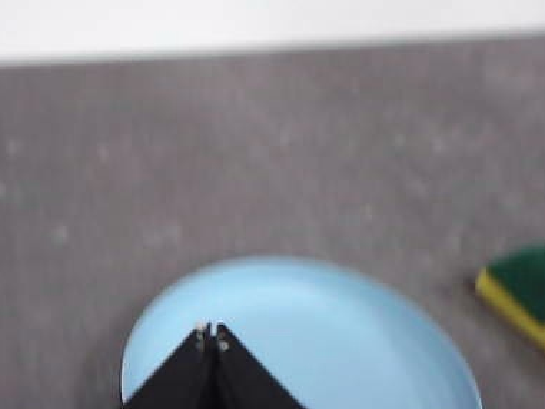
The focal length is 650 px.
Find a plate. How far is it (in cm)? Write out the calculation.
Position in the image: (361, 356)
Edges: (145, 311), (479, 396)
Size in pixels = √((479 - 145)² + (396 - 311)²) = 345 px
True size ≈ 20.4 cm
Depth = focal length · true size / size in pixels = 650 · 20.4 / 345 = 38.4 cm
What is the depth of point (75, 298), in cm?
44.7
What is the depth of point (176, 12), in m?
0.78
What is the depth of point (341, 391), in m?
0.39
